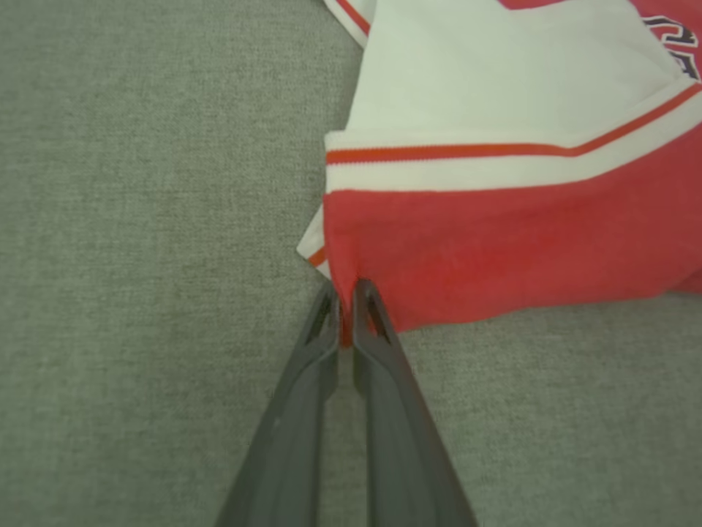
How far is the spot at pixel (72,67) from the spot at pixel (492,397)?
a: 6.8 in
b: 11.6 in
a
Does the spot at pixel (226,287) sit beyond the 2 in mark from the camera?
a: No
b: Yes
b
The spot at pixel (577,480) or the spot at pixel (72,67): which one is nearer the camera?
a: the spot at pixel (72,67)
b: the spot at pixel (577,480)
b
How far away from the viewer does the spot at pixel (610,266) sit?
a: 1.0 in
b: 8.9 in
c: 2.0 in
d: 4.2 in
d
